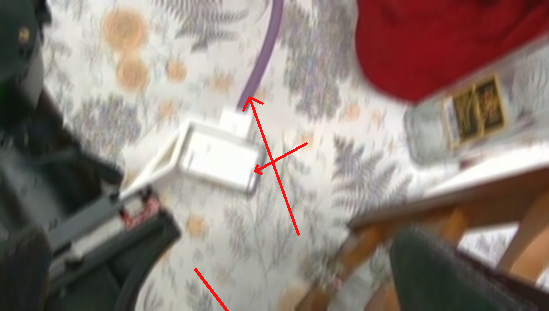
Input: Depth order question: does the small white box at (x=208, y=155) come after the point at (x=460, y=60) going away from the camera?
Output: No.
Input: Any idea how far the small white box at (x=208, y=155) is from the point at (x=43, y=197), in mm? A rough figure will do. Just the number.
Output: 84
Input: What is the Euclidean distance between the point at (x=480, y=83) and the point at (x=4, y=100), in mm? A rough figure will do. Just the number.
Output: 377
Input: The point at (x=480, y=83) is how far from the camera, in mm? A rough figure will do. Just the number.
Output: 503
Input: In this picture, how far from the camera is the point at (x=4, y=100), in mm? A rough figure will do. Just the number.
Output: 257
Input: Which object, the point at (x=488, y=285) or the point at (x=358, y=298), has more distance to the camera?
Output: point at (x=358, y=298)
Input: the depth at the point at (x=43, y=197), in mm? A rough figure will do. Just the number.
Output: 289
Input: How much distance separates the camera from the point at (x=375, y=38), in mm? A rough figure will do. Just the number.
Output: 547
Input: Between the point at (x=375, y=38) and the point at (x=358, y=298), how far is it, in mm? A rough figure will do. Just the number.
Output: 231
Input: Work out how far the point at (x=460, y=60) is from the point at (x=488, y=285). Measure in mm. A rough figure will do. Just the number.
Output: 558
